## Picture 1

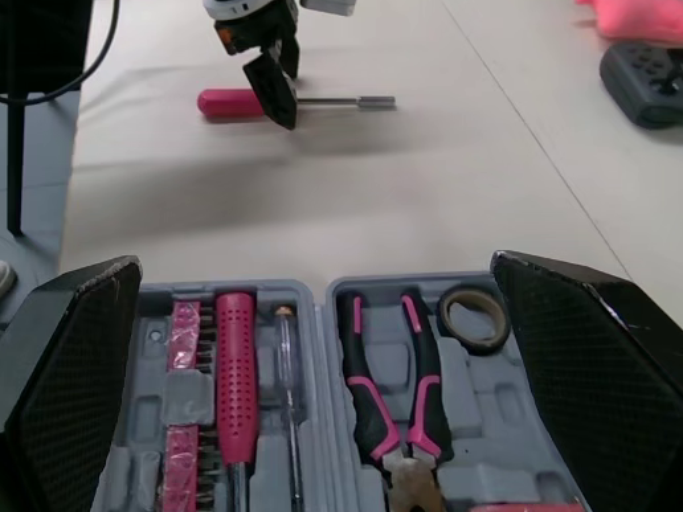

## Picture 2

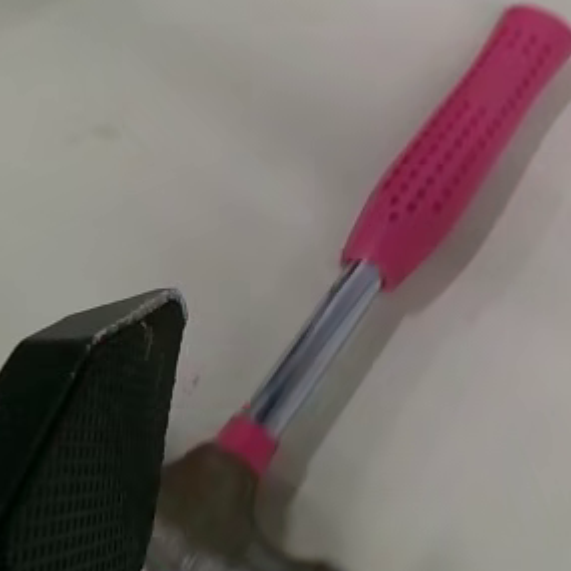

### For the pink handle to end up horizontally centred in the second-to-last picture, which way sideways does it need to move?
right

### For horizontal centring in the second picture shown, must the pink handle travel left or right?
left

